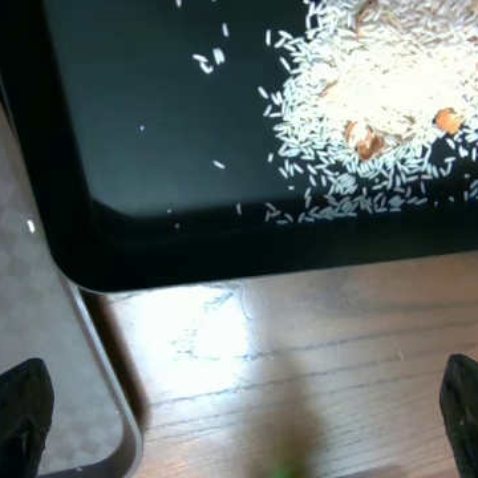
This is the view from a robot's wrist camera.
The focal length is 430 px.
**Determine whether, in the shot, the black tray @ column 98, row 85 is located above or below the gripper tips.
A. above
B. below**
A.

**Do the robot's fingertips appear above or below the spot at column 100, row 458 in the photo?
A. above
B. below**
A.

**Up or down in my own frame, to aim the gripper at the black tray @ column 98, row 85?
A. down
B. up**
B.

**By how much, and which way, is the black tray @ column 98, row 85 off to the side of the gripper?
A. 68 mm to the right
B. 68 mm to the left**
B.

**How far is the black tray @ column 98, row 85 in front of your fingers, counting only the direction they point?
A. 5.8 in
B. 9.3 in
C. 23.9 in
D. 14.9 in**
A.

